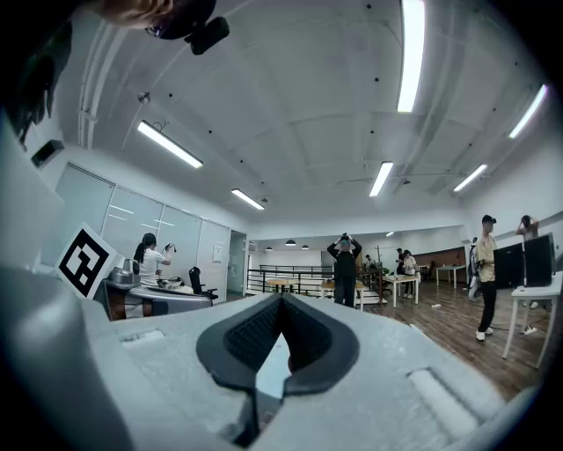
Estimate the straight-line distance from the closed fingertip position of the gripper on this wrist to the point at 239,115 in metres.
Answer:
2.889

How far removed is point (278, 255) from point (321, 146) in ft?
15.589

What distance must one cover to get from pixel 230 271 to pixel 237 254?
706 mm

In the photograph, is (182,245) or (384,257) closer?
(182,245)

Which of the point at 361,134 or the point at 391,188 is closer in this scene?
the point at 361,134

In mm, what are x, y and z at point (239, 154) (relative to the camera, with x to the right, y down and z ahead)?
(-1040, -1754, 2856)

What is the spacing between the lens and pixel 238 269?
4630 mm

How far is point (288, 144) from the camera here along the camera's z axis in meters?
2.632

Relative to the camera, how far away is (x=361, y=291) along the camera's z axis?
2517 mm

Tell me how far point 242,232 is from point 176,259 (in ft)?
8.265

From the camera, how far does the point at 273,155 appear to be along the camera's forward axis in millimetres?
2943

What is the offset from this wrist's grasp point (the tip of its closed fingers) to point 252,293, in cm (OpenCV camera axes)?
(-115.0, 238.6, 446.2)

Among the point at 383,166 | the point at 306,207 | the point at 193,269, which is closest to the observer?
the point at 383,166

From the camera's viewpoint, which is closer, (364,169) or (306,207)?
(364,169)

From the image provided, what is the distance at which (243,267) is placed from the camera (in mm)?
4682

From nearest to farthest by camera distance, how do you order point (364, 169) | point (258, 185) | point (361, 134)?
1. point (361, 134)
2. point (364, 169)
3. point (258, 185)

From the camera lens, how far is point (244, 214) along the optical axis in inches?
194.80

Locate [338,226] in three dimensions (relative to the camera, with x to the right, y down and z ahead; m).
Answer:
(1.755, -0.037, 4.058)

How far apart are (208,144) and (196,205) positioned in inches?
61.70

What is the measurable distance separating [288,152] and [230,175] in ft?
5.712

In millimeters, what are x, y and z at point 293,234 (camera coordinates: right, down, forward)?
(347, 233, 4508)

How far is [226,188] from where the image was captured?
411.2cm

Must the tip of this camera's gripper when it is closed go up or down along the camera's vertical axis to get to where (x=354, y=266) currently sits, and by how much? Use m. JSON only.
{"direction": "down", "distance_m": 0.768}

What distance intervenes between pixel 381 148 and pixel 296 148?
1900mm

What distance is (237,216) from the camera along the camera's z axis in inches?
183.11

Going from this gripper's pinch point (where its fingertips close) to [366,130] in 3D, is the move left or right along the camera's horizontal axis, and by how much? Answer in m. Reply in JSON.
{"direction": "right", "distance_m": 1.625}

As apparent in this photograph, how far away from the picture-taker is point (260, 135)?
2384 mm
